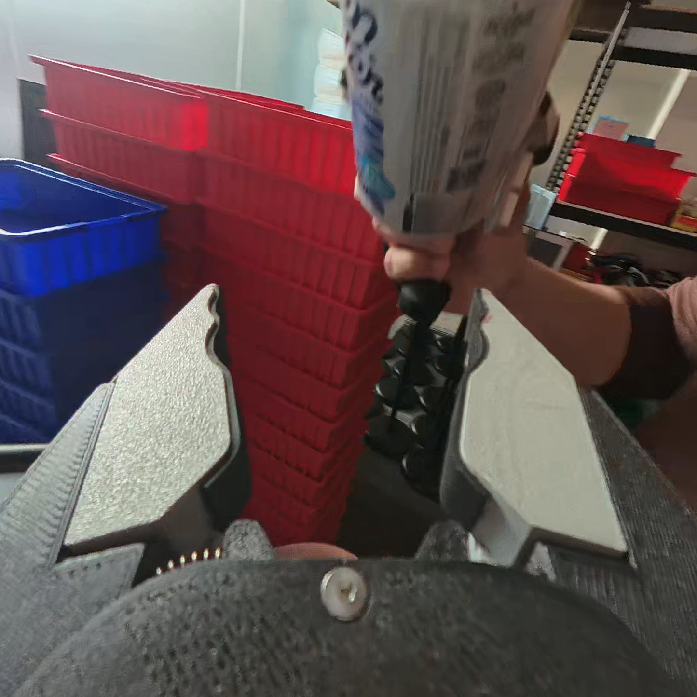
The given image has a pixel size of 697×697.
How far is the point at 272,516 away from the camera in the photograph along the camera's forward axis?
1078 mm

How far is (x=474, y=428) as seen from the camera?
0.079 m

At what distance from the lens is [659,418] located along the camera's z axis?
11.59 inches

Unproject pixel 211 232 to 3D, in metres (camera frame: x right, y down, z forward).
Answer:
(-0.281, -0.242, 0.782)

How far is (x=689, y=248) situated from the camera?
1499 millimetres

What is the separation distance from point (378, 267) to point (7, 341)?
1.960 ft

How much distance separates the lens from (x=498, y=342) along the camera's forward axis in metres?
0.102

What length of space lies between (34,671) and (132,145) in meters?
0.935

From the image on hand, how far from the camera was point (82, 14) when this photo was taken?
1.109 m

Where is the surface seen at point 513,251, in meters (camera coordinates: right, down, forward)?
(0.112, -0.067, 0.259)

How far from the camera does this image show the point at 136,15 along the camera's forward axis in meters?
1.240

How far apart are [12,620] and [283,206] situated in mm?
696

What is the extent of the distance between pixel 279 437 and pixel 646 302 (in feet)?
2.525

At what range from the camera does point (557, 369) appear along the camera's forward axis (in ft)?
0.306

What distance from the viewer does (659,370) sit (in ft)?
1.157

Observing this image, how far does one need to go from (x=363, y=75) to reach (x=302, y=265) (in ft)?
2.026

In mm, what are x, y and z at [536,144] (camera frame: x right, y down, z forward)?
(83, -91, 165)
